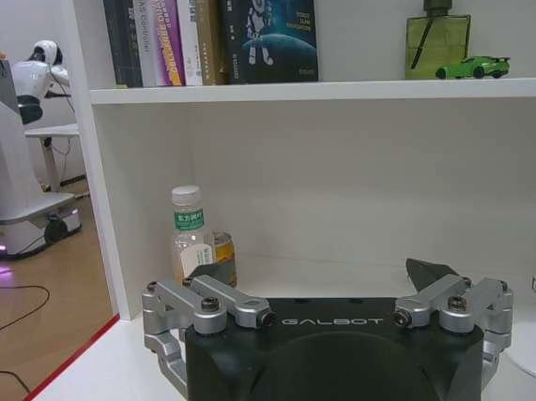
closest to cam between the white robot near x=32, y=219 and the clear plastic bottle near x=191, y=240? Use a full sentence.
Between the white robot near x=32, y=219 and the clear plastic bottle near x=191, y=240, the one that comes first in depth is the clear plastic bottle.

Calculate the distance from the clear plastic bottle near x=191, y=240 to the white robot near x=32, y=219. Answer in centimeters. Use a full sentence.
The estimated distance from the white robot near x=32, y=219 to the clear plastic bottle near x=191, y=240 is 258.5 centimeters.

